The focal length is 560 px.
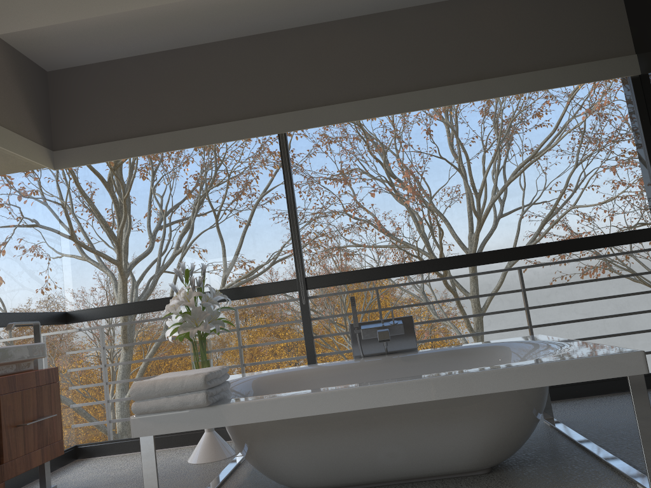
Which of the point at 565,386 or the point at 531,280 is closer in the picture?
the point at 565,386

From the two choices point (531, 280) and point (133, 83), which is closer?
point (133, 83)

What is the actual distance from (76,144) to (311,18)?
206 centimetres

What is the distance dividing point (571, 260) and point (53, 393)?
6267mm

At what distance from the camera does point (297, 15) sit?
13.7 feet

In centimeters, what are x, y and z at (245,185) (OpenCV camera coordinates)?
(-245, -161, 1728)

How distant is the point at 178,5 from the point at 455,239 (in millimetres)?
14918

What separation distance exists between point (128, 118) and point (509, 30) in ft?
9.75

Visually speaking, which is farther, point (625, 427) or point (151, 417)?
point (625, 427)

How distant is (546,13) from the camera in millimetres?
4175

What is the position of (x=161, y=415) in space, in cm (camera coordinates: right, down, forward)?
(-63, 69, 219)

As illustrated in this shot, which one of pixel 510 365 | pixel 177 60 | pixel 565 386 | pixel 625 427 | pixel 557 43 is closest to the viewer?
pixel 510 365

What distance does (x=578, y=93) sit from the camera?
6.33m

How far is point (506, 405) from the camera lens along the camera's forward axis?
231cm

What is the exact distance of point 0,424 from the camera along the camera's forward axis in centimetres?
268

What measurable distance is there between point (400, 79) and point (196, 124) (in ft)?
5.21

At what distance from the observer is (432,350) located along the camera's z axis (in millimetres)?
3290

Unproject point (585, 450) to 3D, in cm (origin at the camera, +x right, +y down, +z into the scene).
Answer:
(122, 100, 265)

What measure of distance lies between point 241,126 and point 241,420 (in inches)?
104

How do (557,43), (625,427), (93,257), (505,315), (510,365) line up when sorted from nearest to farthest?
(510,365)
(625,427)
(557,43)
(505,315)
(93,257)

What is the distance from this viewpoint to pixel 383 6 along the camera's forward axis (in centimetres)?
422

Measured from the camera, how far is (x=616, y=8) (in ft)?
13.5

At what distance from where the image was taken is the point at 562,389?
3.87 metres
